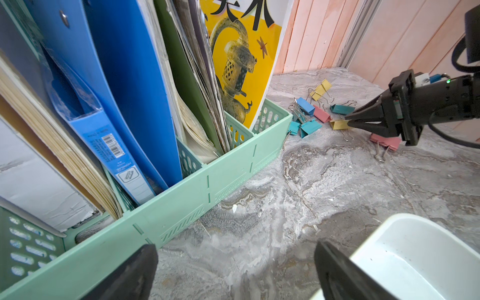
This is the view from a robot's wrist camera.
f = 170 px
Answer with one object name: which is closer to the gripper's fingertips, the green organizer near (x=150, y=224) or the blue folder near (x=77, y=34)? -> green organizer
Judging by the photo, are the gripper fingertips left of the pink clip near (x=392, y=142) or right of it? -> left
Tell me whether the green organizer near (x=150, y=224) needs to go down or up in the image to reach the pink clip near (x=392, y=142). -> up
